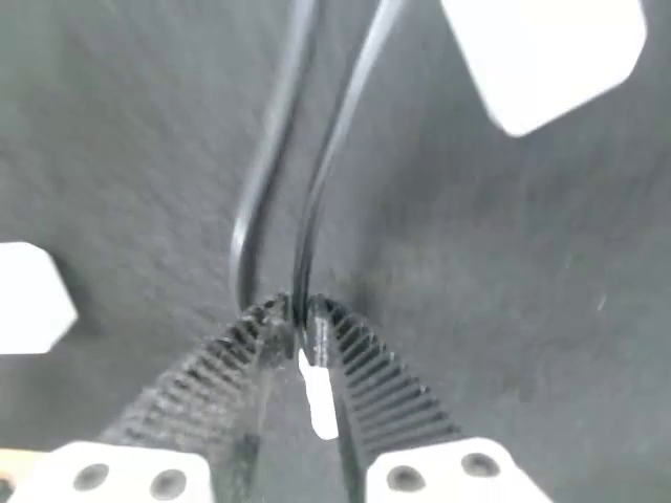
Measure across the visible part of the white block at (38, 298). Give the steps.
Actual span: about 3.5 cm
Edge pixels: (38, 247), (38, 353)
Span in the image = 353 - 247 = 106 px
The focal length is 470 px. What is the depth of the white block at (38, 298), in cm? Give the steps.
Distance = focal length * actual span / span in the image = 470 * 3.5 / 106 = 15.5 cm
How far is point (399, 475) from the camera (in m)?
0.075
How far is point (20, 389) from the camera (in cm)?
18.4
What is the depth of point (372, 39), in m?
0.118
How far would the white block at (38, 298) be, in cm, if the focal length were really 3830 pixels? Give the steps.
Distance = focal length * actual span / span in the image = 3830 * 3.5 / 106 = 126.5 cm
